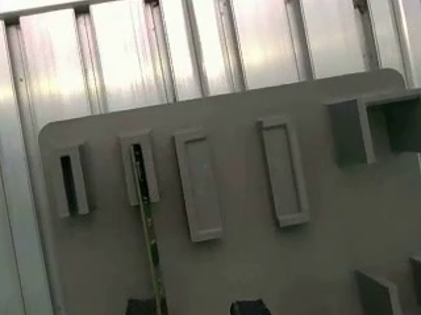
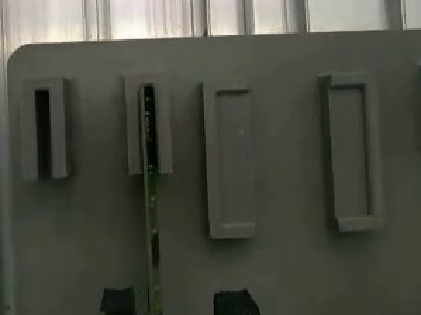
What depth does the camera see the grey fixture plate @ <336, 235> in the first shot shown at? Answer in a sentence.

The grey fixture plate @ <336, 235> in the first shot shown sits about 29.9 cm away.

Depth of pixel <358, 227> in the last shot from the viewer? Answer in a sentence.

That's 21.5 cm.

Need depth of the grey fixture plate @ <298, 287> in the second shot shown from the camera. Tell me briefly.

Roughly 22.4 cm.

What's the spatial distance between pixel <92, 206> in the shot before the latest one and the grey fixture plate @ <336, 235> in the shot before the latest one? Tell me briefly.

Roughly 13.5 cm in a straight line.

